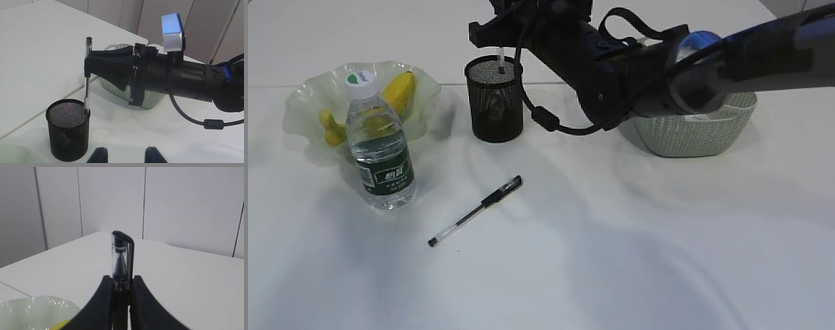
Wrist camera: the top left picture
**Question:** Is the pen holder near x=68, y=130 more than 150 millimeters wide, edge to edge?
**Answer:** No

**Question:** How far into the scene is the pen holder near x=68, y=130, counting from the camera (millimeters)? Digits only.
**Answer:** 414

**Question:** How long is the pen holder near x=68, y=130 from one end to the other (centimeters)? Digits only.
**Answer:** 12.9

